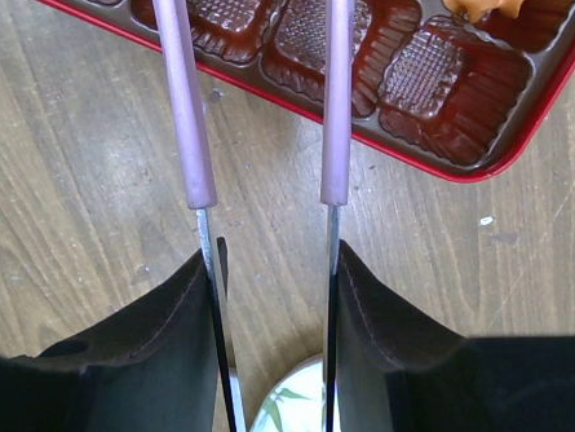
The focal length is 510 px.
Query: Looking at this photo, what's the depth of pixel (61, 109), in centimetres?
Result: It's about 20.9 cm away.
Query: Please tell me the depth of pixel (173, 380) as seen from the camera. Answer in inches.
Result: Looks like 3.4 in.
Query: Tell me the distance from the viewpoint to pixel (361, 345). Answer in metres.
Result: About 0.077 m.
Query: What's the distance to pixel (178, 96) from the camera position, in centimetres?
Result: Around 10.8 cm.
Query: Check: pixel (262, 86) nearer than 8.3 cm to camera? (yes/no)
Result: no
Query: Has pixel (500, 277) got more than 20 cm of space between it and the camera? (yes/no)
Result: yes
